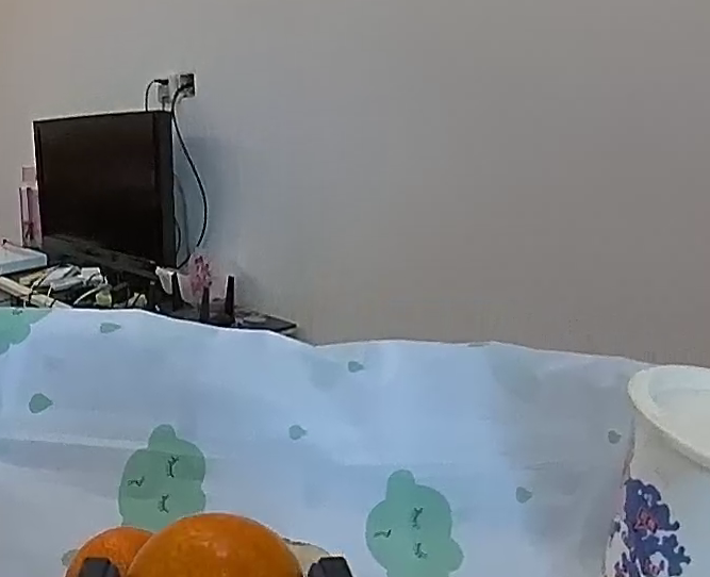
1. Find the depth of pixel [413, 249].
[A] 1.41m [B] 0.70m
A
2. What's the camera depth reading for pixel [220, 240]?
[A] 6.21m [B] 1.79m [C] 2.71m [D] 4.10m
B
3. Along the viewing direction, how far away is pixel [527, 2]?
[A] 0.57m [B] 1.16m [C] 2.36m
B
